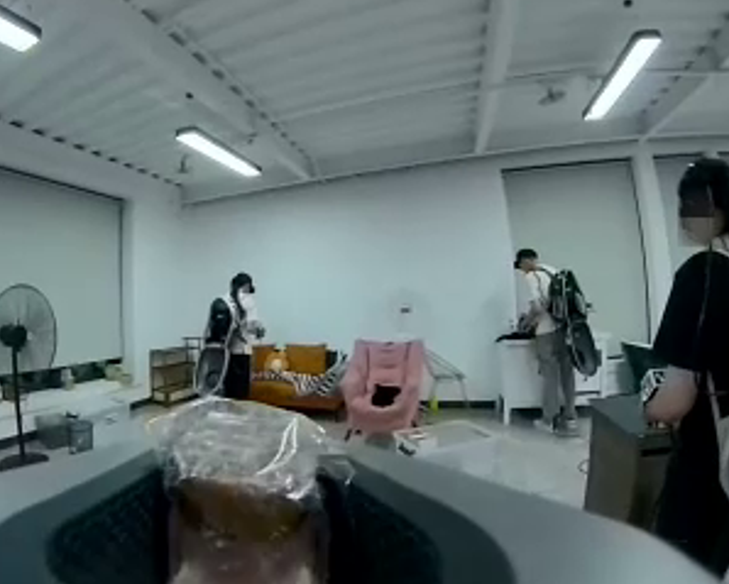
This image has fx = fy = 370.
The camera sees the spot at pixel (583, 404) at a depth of 353 centimetres.
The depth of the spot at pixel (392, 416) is 292 centimetres.
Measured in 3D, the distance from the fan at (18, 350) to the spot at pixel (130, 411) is 191 centimetres.
